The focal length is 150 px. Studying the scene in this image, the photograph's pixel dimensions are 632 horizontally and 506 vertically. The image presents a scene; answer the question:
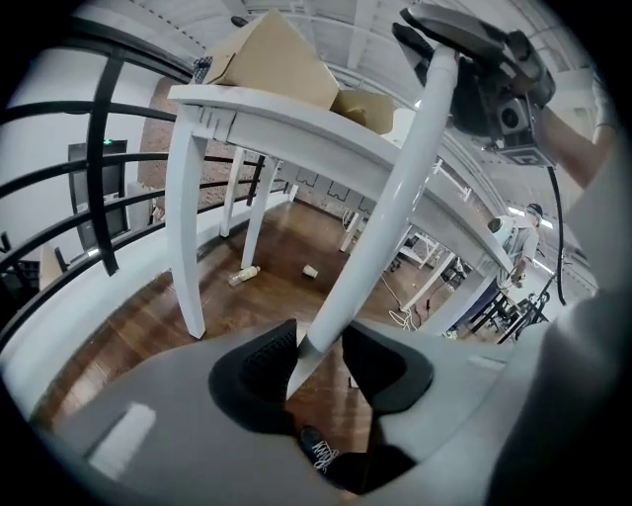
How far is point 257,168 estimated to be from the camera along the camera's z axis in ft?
4.56

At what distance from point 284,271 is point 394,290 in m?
1.26

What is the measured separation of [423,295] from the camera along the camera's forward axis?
1804 millimetres

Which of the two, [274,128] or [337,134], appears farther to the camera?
[274,128]

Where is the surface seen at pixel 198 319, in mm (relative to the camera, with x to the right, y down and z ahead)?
(-426, 254, 428)

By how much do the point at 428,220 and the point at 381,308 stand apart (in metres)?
1.17

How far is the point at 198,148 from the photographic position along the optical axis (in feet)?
0.64

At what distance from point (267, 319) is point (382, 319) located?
0.87 meters

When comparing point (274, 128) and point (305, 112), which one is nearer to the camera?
point (305, 112)

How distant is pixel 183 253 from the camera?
27.7 centimetres

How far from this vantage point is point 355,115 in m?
0.30

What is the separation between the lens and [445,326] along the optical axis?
1.092 ft

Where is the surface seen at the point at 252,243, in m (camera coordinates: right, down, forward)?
(-0.379, -0.036, 0.836)

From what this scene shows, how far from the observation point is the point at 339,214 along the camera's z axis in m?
3.18

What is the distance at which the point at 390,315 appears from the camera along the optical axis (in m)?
1.13

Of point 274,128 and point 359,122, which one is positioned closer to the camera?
point 274,128

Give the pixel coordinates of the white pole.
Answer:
(386, 217)

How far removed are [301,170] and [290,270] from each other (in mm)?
770
